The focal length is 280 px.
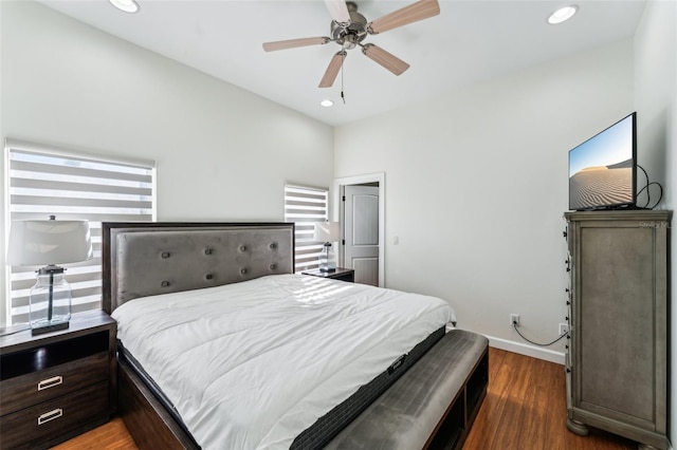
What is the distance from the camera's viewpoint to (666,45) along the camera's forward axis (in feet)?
5.44

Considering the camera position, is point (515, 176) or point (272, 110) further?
point (272, 110)

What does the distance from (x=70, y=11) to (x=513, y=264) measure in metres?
4.46

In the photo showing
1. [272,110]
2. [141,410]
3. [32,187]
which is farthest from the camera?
[272,110]

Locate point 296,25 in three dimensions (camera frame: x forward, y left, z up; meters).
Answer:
(2.26, 0.34, 1.61)

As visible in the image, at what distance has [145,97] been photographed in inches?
101

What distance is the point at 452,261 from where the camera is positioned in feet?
11.1

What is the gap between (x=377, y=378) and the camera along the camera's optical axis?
1408 mm

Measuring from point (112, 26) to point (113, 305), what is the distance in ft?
7.45

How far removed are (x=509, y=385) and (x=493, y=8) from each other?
9.76 ft

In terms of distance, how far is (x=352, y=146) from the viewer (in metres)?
4.36

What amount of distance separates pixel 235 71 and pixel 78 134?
1517mm

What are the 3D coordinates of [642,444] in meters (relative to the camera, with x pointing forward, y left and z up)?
(1.62, -1.76, -1.27)

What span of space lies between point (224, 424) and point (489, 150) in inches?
131

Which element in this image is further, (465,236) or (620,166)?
(465,236)

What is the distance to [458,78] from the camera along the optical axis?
3082 millimetres

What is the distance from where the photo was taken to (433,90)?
3.34m

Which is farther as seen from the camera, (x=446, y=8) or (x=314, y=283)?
(x=314, y=283)

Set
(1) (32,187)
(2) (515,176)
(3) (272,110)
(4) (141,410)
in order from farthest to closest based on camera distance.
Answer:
(3) (272,110) > (2) (515,176) > (1) (32,187) > (4) (141,410)

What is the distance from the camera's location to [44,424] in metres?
1.69

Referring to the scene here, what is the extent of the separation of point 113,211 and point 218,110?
1473 millimetres

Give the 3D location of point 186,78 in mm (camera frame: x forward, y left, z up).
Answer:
(2836, 1539, 1485)

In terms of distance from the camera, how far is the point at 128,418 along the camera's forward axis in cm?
179
